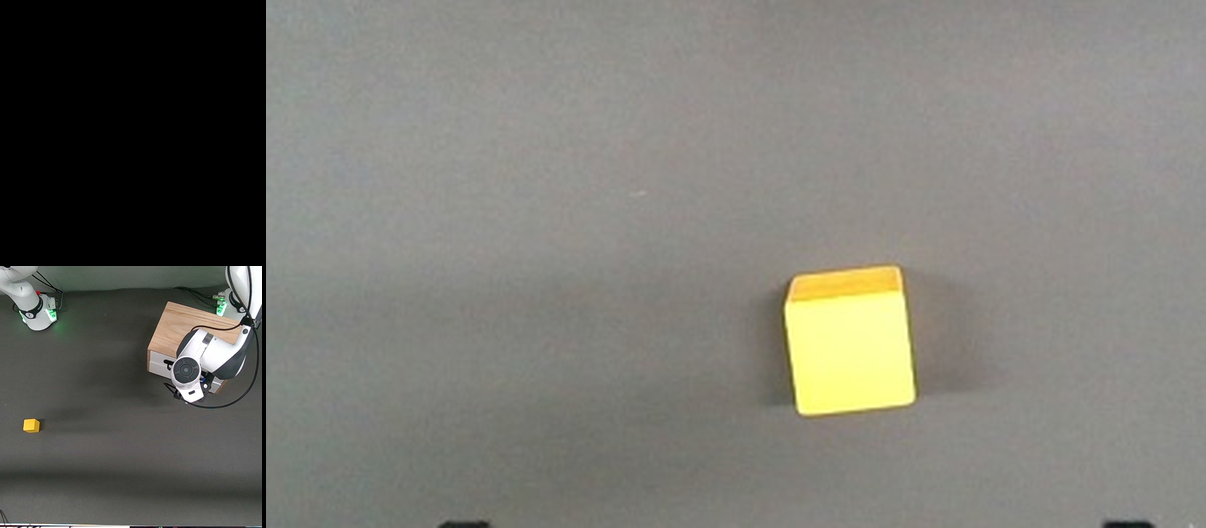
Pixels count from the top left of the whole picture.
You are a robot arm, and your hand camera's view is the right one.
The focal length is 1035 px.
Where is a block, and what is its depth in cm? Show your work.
Position in the image: (850, 342)
Opposite edges: (785, 348), (912, 334)
Span in pixels = sqrt((912 - 785)^2 + (348 - 334)^2) = 128 px
Physical span ≈ 5.3 cm
Distance from the camera = focal length * physical span / span in pixels = 1035 * 5.3 / 128 = 42.9 cm
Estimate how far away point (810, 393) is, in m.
0.436
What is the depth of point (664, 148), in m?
0.472
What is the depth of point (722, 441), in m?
0.493
